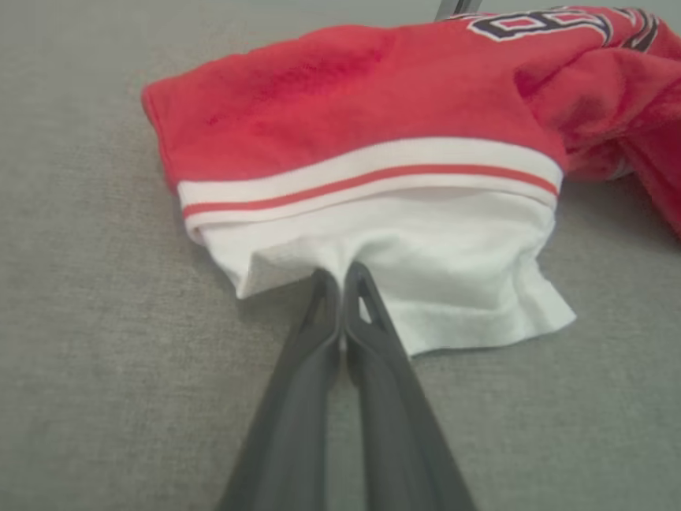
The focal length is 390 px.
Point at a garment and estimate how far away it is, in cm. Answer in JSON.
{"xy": [371, 145], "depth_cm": 13.9}
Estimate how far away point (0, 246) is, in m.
0.127
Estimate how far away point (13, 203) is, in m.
0.138
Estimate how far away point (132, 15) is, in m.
0.252
